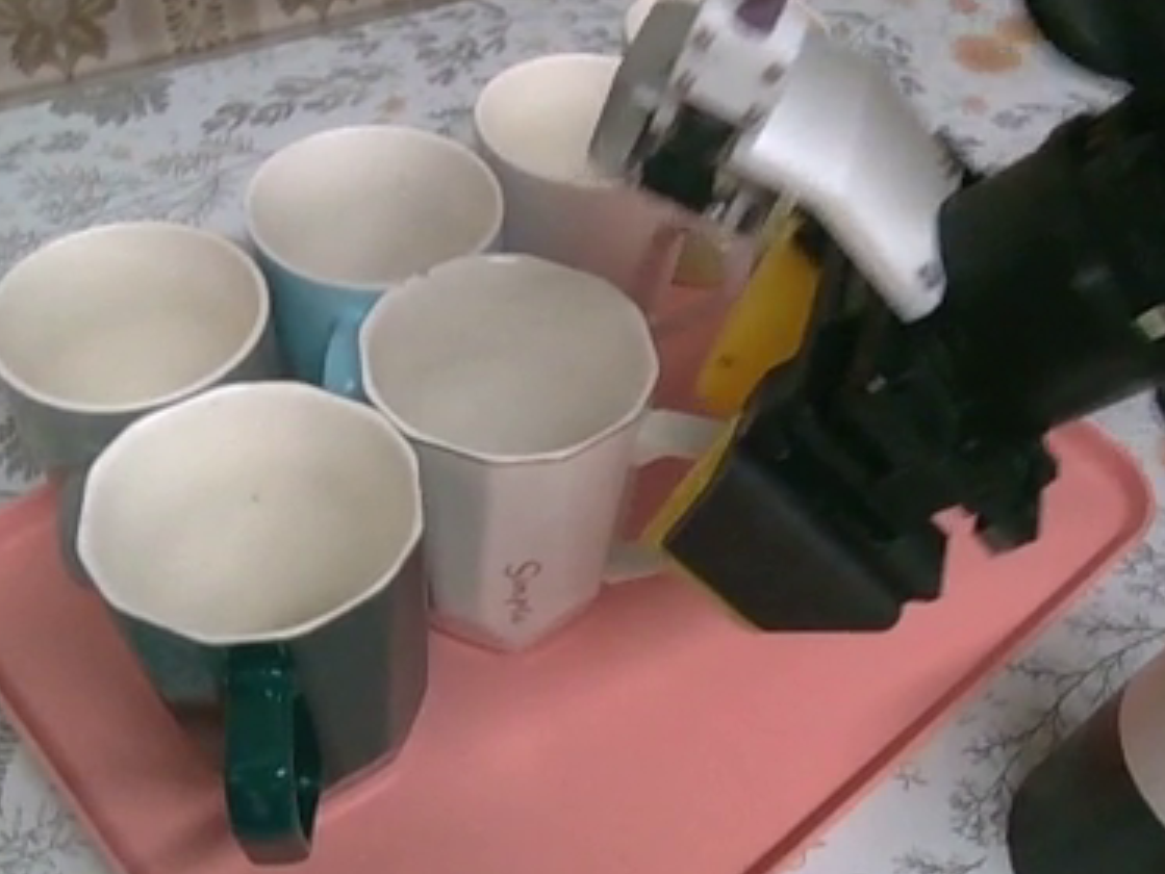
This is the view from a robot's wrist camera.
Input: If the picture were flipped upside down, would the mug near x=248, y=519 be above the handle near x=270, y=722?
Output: no
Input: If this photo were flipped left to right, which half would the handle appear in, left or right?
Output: right
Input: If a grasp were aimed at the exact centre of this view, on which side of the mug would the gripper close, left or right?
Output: right
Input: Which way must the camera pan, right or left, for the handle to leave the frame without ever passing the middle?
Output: right
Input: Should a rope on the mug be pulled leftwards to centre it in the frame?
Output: no
